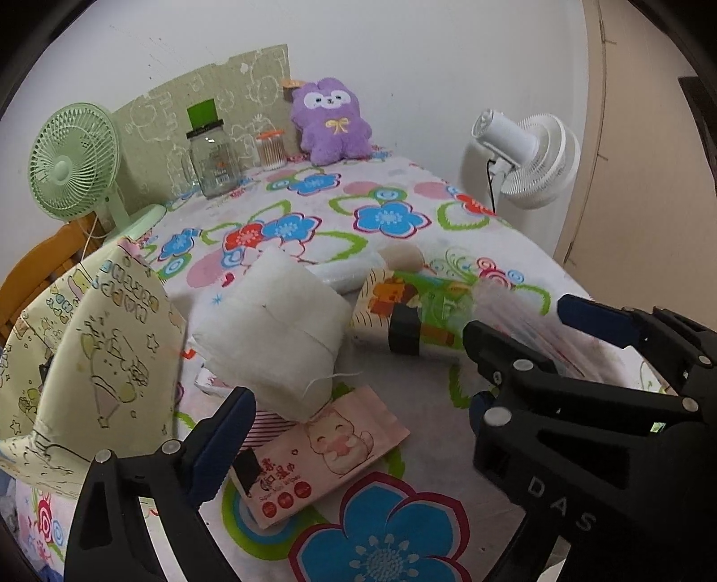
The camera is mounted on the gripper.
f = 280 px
For this image, determine the depth of pixel <395, 142>. Answer in inches. Reply in plain English.
Pixel <395, 142> is at a depth of 23.1 inches.
what depth is pixel <202, 469> at
Answer in inches. Reply in plain English.
In camera coordinates, pixel <202, 469> has a depth of 2.5 inches.
ok so pixel <394, 369> and pixel <399, 532>, which one is further away from the camera in this shot
Reply in plain English.
Comparing pixel <394, 369> with pixel <399, 532>, the object at greater depth is pixel <394, 369>.
what is distance between pixel <399, 532> and pixel <394, 369>
Answer in inches. Reply in plain English.
The segment joining pixel <399, 532> and pixel <394, 369> has a length of 3.6 inches.
How far from the camera would you say pixel <561, 351> is? Answer in inches. Reply in plain English.
Pixel <561, 351> sits 4.6 inches from the camera.
Would you say pixel <300, 434> sits under 7.6 inches away from the camera? (yes/no)
Yes.
